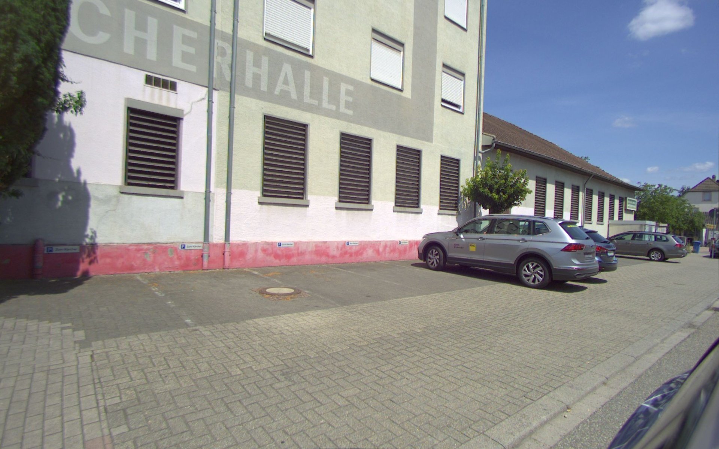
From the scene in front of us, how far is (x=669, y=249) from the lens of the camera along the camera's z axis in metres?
19.5

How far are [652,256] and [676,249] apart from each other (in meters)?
3.61

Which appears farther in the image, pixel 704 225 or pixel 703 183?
pixel 703 183

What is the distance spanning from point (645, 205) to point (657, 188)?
1.90 metres

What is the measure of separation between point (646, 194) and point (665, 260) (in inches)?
863

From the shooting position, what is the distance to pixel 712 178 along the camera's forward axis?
2550 inches

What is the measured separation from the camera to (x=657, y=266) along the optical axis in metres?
16.1

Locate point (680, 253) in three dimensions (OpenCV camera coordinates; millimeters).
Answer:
(16255, 1618, 18539)

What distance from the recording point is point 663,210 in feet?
120

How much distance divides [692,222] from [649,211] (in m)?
7.96

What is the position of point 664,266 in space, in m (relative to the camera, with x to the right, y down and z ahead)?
(13.32, 1.92, 16.00)

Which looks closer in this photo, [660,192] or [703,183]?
[660,192]

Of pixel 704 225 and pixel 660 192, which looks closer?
pixel 660 192

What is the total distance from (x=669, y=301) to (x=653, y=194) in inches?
1454

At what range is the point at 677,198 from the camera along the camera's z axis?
35.6 meters

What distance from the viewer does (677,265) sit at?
1666 centimetres

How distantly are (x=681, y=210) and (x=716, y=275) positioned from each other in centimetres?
2838

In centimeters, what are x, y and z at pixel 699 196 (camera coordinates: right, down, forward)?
(6066, -409, 6538)

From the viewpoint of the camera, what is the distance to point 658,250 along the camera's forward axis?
1978 cm

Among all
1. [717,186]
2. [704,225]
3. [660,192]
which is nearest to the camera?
[660,192]

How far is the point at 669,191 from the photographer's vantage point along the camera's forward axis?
42.4 meters

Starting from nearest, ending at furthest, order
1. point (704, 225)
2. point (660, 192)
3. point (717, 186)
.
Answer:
point (660, 192) → point (704, 225) → point (717, 186)

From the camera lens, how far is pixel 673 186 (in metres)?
36.0
